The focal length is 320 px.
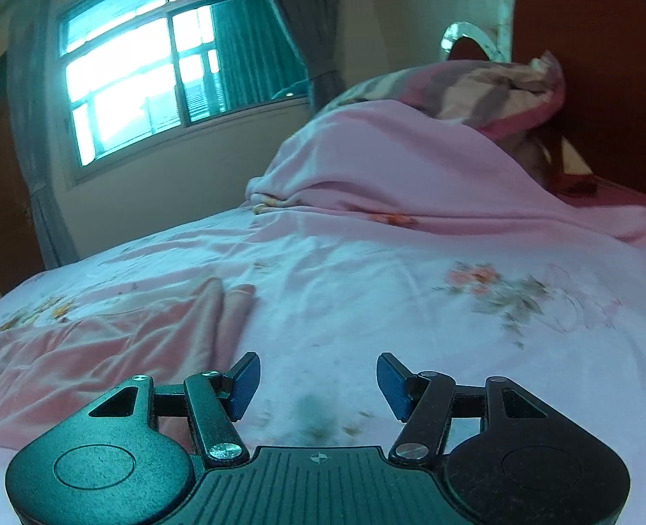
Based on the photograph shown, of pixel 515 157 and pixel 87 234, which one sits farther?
pixel 87 234

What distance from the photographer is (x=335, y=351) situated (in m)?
0.22

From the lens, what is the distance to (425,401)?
0.08 metres

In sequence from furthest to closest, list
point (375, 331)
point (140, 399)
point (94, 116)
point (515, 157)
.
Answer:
point (94, 116)
point (515, 157)
point (375, 331)
point (140, 399)

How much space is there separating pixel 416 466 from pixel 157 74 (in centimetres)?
216.5

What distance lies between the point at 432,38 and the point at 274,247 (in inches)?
46.80

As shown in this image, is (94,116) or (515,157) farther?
(94,116)

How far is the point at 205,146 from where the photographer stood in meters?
1.57

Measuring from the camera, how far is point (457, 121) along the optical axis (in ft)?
1.41

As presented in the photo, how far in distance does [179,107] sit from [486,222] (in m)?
1.77

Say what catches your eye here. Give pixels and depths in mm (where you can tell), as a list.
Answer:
- heaped pink blanket (404, 168): 445 mm
- window (171, 79)

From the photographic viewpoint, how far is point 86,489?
3.3cm

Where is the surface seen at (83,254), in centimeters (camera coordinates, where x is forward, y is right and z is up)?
(159.3, -152.4, 7.9)

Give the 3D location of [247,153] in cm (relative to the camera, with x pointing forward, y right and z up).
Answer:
(161.0, -40.5, 59.3)

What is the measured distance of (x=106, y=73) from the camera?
1420 mm

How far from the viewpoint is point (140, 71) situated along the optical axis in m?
1.48

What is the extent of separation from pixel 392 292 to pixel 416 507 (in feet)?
0.83

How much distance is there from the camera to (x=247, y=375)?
0.11 meters
